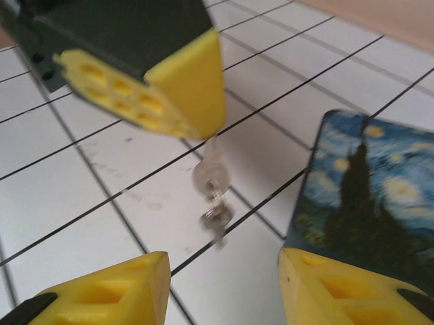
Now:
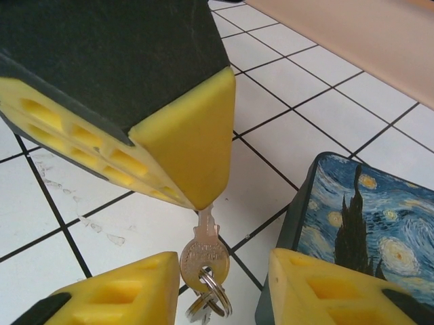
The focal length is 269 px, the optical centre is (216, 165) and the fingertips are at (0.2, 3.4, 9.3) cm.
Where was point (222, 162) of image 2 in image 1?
[218, 98]
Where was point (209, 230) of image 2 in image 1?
[214, 157]
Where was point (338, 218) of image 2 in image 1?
[343, 163]
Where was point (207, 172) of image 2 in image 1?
[206, 104]
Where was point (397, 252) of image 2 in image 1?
[401, 187]
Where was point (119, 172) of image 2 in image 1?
[147, 118]
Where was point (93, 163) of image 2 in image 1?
[129, 113]
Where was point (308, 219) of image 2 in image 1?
[315, 166]
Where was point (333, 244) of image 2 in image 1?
[337, 185]
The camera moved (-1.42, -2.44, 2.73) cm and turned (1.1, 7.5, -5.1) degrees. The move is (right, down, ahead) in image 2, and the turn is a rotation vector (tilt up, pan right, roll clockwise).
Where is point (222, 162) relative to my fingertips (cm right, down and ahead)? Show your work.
Same point in image 1: (218, 98)
Lens distortion: small
Without the rotation = (218, 98) rotated by (-1.1, -7.5, 5.1) degrees = (188, 102)
Shift in y = 102 − 162 = -60 px
Pixels from centre = 102 − 165 = -63 px
Depth = (focal length × move down − pixels from centre × move ahead) ÷ shift = (269 × (-2.44) − (-63) × 2.73) ÷ (-60) = (-656.36 − (-171.99)) ÷ (-60) = -484.37 ÷ (-60) = 8.1 cm
Right of the camera = (x − centre x) × depth ÷ focal length = (222 − 216) × 8.1 ÷ 269 = 0.2 cm
Down from the camera = (y − centre y) × depth ÷ focal length = (162 − 165) × 8.1 ÷ 269 = -0.1 cm
Offset = (right, down, depth) − fingertips = (0.2, -0.1, 8.1) − (0.2, 3.4, 9.3) = (0.0, -3.5, -1.2) cm
Between the fingers? no
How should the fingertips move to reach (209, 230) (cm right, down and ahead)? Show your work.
Same point in image 1: (214, 157)
Lens distortion: small
Without the rotation = (214, 157) rotated by (-1.1, -7.5, 5.1) degrees = (179, 160)
Shift in y = 160 − 230 = -70 px
Pixels from centre = 160 − 165 = -5 px
Depth = (focal length × move down − pixels from centre × move ahead) ÷ shift = (269 × (-2.44) − (-5) × 2.73) ÷ (-70) = (-656.36 − (-13.65)) ÷ (-70) = -642.71 ÷ (-70) = 9.2 cm
Right of the camera = (x − centre x) × depth ÷ focal length = (209 − 216) × 9.2 ÷ 269 = -0.2 cm
Down from the camera = (y − centre y) × depth ÷ focal length = (230 − 165) × 9.2 ÷ 269 = 2.2 cm
Offset = (right, down, depth) − fingertips = (-0.2, 2.2, 9.2) − (0.2, 3.4, 9.3) = (-0.4, -1.2, -0.1) cm
Between the fingers? maybe
